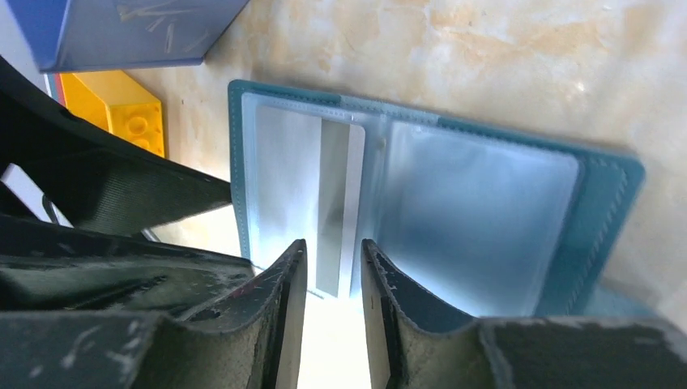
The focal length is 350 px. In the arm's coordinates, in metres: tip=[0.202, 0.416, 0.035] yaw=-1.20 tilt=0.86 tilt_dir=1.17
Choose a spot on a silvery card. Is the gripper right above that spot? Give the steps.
Silvery card: pixel (342, 194)
Where the gripper would land: (344, 239)
Gap right in the picture ≈ -0.001 m
Gap up in the picture ≈ 0.021 m
Picture right, in the arm's axes = (cos(yaw), sin(yaw)) = (cos(-1.20), sin(-1.20)) = (0.362, -0.932)
Picture up, in the arm's axes = (-sin(yaw), cos(yaw)) = (0.932, 0.362)
Move = gap right × picture right + gap up × picture up = -0.001 × (0.362, -0.932) + 0.021 × (0.932, 0.362) = (0.019, 0.009) m
Goal = tip + move = (0.202, 0.416) + (0.019, 0.009) = (0.221, 0.425) m
Length of the move = √(0.019² + 0.009²) = 0.021 m
Lined up (within 0.02 m)? 0.021 ≥ 0.02, so no
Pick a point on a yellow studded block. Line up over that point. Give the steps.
Yellow studded block: pixel (133, 121)
Where the gripper would land: (344, 239)
Gap right in the picture ≈ -0.166 m
Gap up in the picture ≈ 0.040 m
Picture right, in the arm's axes = (cos(yaw), sin(yaw)) = (cos(-1.20), sin(-1.20)) = (0.362, -0.932)
Picture up, in the arm's axes = (-sin(yaw), cos(yaw)) = (0.932, 0.362)
Move = gap right × picture right + gap up × picture up = -0.166 × (0.362, -0.932) + 0.040 × (0.932, 0.362) = (-0.023, 0.169) m
Goal = tip + move = (0.202, 0.416) + (-0.023, 0.169) = (0.179, 0.585) m
Length of the move = √((-0.023)² + 0.169²) = 0.171 m
Lined up already (within 0.02 m)? 0.171 ≥ 0.02, so no
